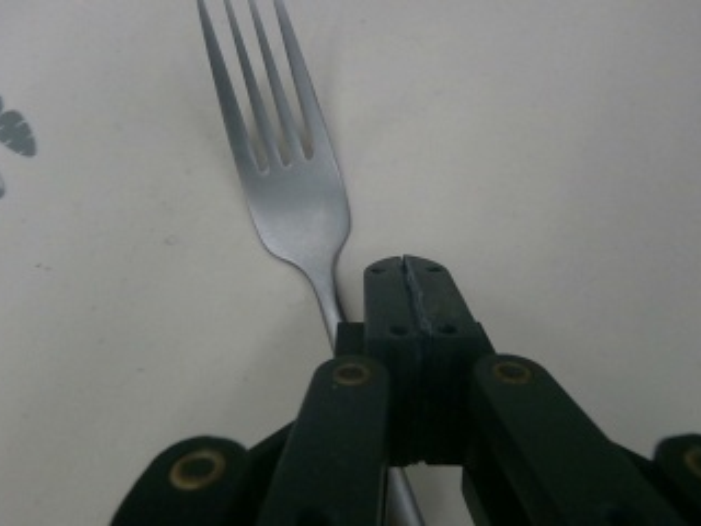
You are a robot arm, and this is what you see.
(1) Compute the norm of the vector from the fork @ (290, 187) to the spot at (691, 143). Reply in plain English.
Solution: Roughly 110 millimetres.
(2) Compute the norm of the vector from the spot at (42, 152) to the spot at (594, 207). Reply in plain English.
Solution: Roughly 142 millimetres.
(3) Compute the norm of the vector from the spot at (242, 185) to the spot at (23, 465). Reply in plain English.
Solution: Roughly 78 millimetres.
(4) Compute the norm of the vector from the spot at (303, 62) to the spot at (38, 487). Reply in plain English.
Solution: Roughly 118 millimetres.
(5) Please verify whether the lens is less than 53 millimetres from the fork @ (290, 187).
Solution: no
(6) How far does the camera sit from the spot at (42, 152)? Reply in plain English.
Solution: Depth: 121 millimetres.
